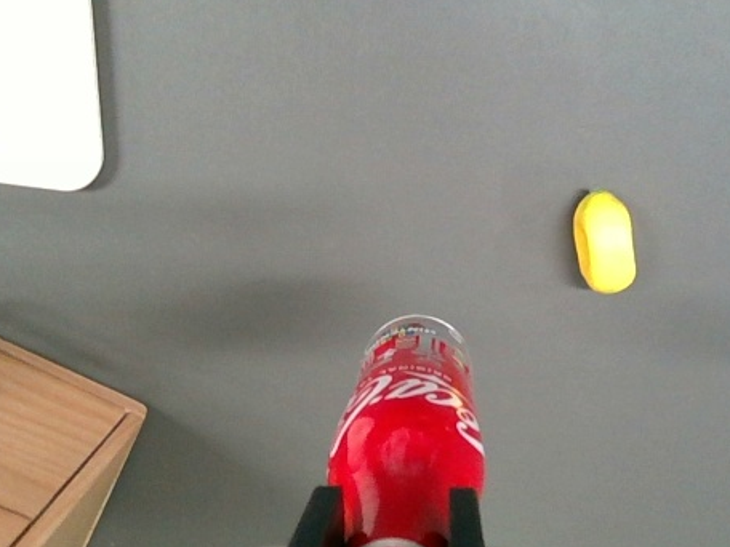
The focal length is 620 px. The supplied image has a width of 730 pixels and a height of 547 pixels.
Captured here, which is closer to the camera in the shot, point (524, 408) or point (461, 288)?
point (461, 288)

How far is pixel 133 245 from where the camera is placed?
0.559m

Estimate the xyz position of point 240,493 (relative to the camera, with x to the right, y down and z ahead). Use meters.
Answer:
(-0.129, 0.232, 0.648)

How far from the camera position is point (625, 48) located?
1.545 feet

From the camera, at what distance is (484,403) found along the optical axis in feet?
1.938

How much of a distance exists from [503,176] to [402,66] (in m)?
0.120

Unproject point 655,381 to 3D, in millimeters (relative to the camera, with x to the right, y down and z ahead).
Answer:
(282, 105, 569)

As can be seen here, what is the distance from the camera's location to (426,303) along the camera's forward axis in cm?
55.7

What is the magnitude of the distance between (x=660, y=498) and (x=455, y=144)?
43.5cm

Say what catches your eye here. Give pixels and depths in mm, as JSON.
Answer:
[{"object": "bottle", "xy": [404, 416], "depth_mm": 191}]

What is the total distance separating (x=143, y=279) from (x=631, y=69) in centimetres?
44.8

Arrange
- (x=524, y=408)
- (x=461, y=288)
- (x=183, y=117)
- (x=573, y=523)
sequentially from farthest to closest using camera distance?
(x=573, y=523) > (x=524, y=408) > (x=461, y=288) > (x=183, y=117)

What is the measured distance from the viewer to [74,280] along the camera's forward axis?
575mm

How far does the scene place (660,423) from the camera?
0.585 meters

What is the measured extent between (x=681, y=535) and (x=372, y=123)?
548mm

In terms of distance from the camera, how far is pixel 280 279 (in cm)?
56.0

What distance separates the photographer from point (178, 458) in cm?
63.8
